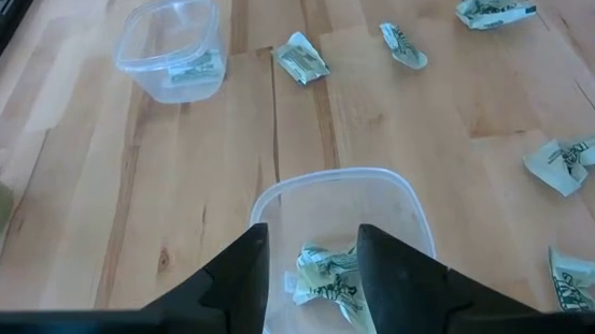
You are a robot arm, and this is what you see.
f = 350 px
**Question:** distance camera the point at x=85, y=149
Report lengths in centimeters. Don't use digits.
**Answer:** Thirty-one centimetres

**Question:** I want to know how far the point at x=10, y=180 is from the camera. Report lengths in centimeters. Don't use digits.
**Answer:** Thirty-one centimetres

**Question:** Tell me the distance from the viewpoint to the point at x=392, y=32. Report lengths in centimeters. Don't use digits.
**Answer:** Twenty-nine centimetres

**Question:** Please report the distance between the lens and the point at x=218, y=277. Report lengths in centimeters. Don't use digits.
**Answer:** Seven centimetres

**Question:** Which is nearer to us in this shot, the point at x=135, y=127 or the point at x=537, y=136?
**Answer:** The point at x=537, y=136

